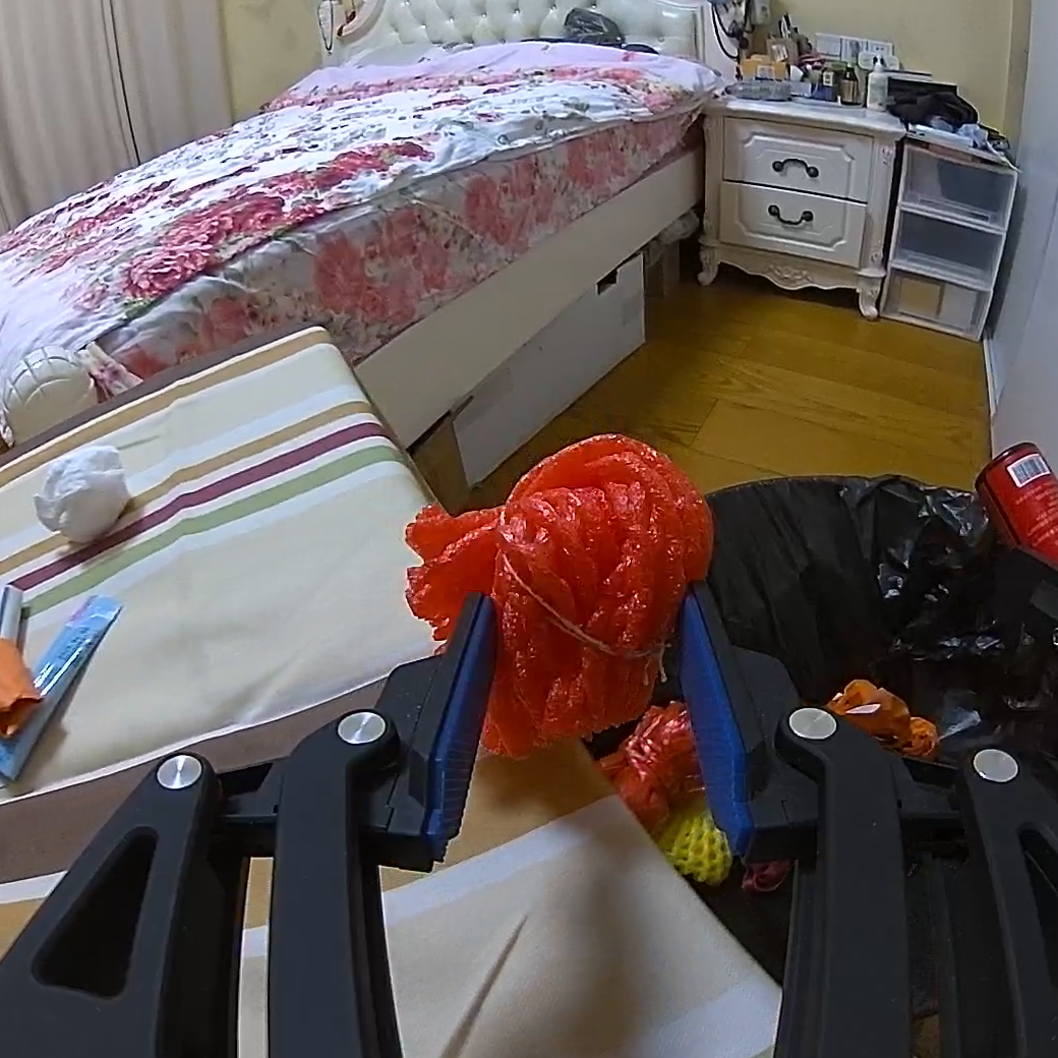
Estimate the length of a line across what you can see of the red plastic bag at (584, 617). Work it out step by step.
Actual span ≈ 5.3 cm
Edges: (524, 476), (628, 719)
Span in pixels = √((628 − 524)² + (719 − 476)²) = 264 px
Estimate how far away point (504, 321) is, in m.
1.016
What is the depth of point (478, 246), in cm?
89.1
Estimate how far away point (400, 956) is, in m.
0.103
